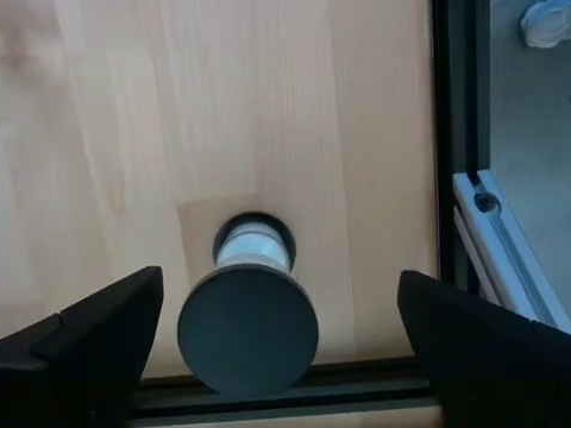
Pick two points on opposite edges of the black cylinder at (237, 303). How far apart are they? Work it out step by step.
Physical size ≈ 3.9 cm
Edge pixels: (184, 303), (312, 303)
Apparent size = 312 - 184 = 128 px
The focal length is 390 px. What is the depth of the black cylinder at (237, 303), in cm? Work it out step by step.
Distance from the camera = focal length * physical size / apparent size = 390 * 3.9 / 128 = 11.9 cm
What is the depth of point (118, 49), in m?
0.203
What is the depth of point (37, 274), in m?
0.231
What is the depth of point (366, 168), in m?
0.209
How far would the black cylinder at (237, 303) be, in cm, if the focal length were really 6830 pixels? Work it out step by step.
Distance from the camera = focal length * physical size / apparent size = 6830 * 3.9 / 128 = 208.1 cm
